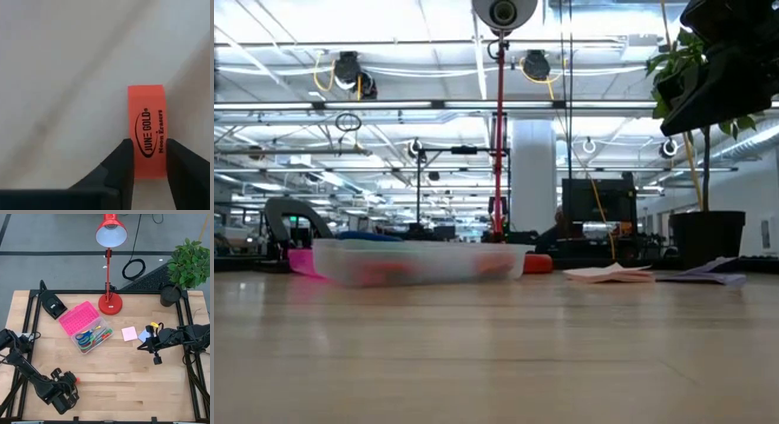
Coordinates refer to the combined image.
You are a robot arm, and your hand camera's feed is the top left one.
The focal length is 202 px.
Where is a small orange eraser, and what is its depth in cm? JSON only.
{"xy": [148, 134], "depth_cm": 10.5}
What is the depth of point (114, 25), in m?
0.129
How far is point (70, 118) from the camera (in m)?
0.123
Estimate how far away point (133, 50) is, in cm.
12.8
